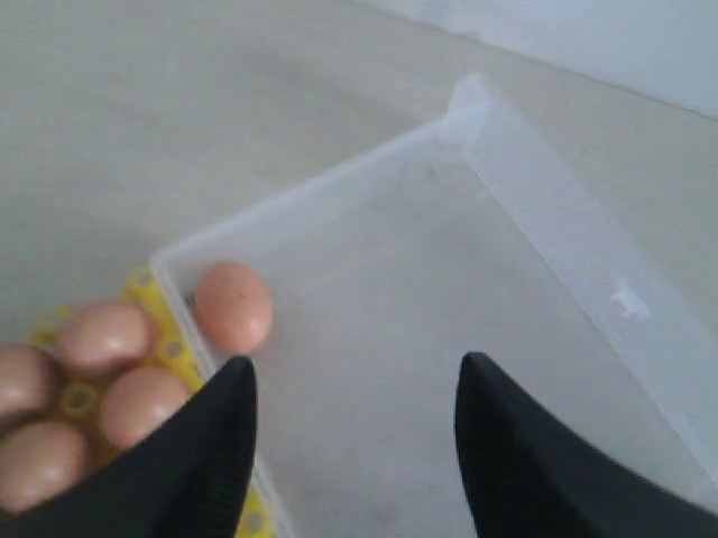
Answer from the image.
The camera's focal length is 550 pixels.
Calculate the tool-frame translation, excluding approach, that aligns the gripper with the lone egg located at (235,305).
left: 65 mm, down: 66 mm
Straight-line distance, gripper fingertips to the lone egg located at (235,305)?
~199 mm
